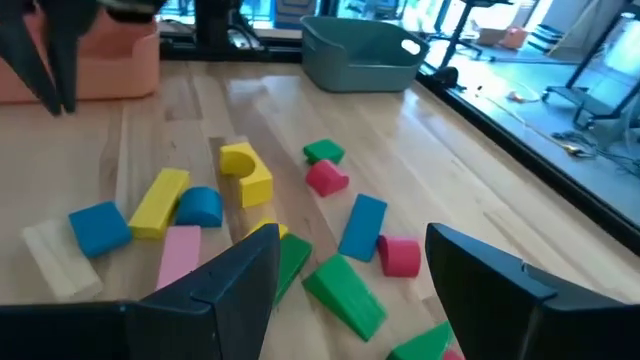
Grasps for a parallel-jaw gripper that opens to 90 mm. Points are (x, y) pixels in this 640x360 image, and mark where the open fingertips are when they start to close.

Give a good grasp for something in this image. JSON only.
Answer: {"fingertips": [[322, 318], [364, 275]]}

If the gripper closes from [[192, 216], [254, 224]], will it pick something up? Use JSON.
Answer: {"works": false, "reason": "misses"}

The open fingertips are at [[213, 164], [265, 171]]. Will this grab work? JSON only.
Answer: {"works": true}

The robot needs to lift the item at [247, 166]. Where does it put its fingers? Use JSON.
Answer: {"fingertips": [[205, 164], [278, 178]]}

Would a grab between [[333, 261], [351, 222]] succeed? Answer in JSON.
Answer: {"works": false, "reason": "finger_hits_object"}

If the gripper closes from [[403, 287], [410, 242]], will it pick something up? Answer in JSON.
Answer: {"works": true}

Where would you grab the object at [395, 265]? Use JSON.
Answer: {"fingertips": [[335, 218], [427, 262]]}

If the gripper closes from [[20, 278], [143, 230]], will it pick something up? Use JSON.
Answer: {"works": true}

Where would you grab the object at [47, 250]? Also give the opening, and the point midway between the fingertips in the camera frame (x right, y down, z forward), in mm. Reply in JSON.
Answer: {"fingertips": [[15, 273], [139, 219]], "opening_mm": 79, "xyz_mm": [-178, 47, 238]}

